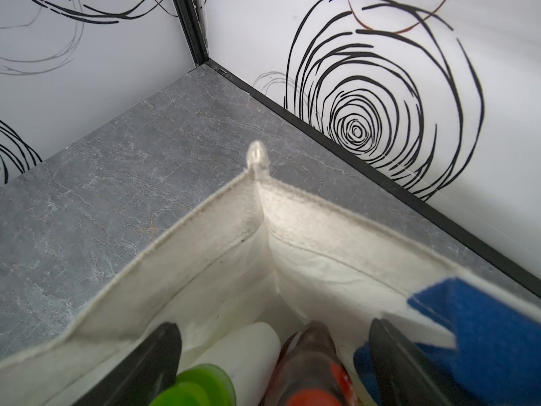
distance from the surface at (x=195, y=13) to the surface at (x=311, y=55) ... 31.2 centimeters
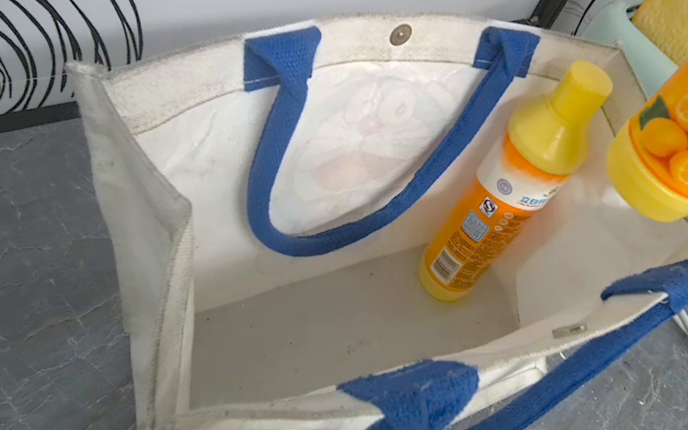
distance from the surface at (x=53, y=409) to the surface at (x=413, y=387) ... 28.6 centimeters
